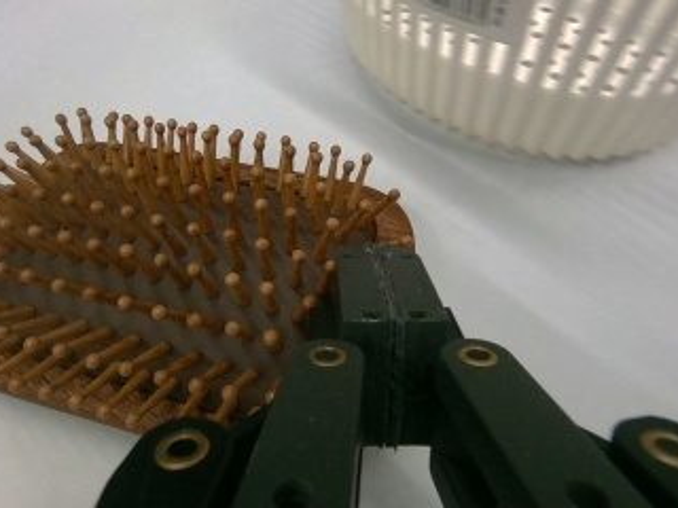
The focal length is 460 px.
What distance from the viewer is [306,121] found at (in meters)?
0.176

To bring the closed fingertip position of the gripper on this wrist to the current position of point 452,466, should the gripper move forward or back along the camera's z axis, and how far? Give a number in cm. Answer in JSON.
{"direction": "back", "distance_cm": 4.2}

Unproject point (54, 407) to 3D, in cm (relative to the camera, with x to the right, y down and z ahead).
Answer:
(-7.6, 4.1, 12.0)

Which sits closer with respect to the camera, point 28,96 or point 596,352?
point 596,352

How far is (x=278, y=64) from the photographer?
195 millimetres

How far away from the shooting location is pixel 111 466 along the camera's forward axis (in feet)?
0.383

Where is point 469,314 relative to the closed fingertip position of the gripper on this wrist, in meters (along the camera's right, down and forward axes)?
(0.030, 0.009, 0.021)

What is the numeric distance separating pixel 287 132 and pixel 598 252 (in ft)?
0.374

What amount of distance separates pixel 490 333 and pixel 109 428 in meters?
0.107

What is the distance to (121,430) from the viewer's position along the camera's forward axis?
4.75 inches

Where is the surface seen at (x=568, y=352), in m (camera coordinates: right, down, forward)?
(0.063, 0.027, 0.126)

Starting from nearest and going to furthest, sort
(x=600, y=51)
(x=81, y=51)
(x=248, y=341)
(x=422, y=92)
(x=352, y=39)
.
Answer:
(x=248, y=341)
(x=600, y=51)
(x=422, y=92)
(x=352, y=39)
(x=81, y=51)

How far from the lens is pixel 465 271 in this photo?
0.459 feet

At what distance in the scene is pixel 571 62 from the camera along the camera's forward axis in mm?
123

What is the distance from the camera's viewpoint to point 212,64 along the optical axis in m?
0.197

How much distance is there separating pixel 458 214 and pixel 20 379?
127mm

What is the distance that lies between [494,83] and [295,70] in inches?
3.46

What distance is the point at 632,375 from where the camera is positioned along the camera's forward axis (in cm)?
12.2

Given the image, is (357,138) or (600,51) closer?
(600,51)

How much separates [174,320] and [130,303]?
0.036 feet

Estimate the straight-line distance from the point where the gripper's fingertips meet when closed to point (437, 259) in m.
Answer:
0.039

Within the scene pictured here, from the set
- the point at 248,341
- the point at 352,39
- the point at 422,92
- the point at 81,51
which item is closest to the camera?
the point at 248,341

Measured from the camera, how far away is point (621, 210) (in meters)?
0.148

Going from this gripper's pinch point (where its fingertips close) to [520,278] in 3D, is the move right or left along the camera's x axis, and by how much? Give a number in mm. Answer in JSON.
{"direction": "right", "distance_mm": 47}

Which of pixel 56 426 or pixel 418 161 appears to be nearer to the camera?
pixel 56 426

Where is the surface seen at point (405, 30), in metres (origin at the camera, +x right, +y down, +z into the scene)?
(0.021, -0.071, 0.146)

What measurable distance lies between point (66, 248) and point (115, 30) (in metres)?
0.155
